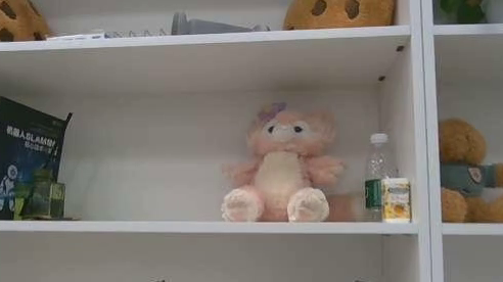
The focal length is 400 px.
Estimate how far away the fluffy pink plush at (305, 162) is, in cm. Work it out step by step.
Actual size ≈ 20.2 cm
Edges: (244, 162), (343, 162)
Apparent size = 343 - 244 = 99 px
Distance = focal length × actual size / apparent size = 400 × 20.2 / 99 = 81.6 cm
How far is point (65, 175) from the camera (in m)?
0.99
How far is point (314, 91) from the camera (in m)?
0.95
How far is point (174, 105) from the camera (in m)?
0.97
